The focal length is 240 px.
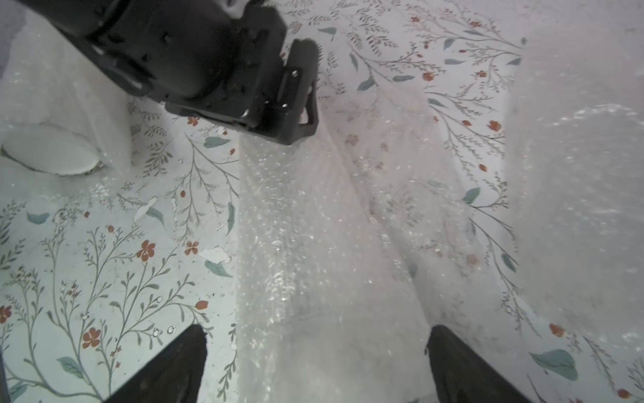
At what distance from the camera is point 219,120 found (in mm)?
167

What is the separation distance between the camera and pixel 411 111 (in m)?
0.320

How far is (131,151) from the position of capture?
0.287m

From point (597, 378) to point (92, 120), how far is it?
496 mm

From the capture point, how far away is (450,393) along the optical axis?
0.084 metres

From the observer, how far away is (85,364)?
0.204 metres

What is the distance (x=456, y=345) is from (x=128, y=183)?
0.341 meters

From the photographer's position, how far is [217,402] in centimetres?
19.2

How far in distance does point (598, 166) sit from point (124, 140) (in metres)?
0.441

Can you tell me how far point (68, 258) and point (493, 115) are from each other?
19.99 inches

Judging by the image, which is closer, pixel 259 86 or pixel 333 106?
pixel 259 86

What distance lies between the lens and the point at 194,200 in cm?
26.9

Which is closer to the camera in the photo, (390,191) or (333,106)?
(390,191)

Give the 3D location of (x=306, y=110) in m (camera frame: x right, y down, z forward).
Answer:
(-0.012, -0.067, 0.191)

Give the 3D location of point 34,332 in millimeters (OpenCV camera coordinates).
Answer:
(-261, 111, 215)

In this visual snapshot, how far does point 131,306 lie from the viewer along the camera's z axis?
8.78 inches

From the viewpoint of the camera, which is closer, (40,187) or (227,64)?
(227,64)
